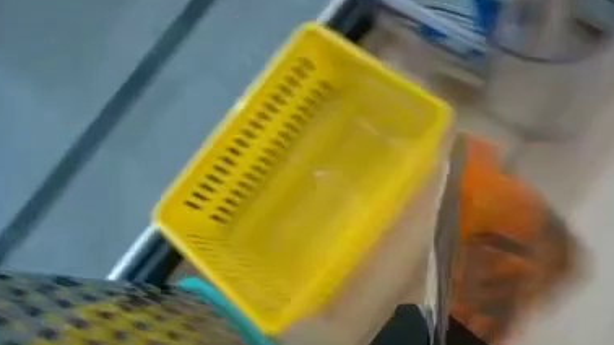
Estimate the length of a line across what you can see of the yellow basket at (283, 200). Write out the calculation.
Physical span ≈ 11.6 cm
Opposite edges: (227, 114), (379, 237)
Span in pixels = √((379 - 227)² + (237 - 114)²) = 196 px
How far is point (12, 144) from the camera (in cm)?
167.0
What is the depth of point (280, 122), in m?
0.336
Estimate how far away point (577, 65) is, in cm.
31.4
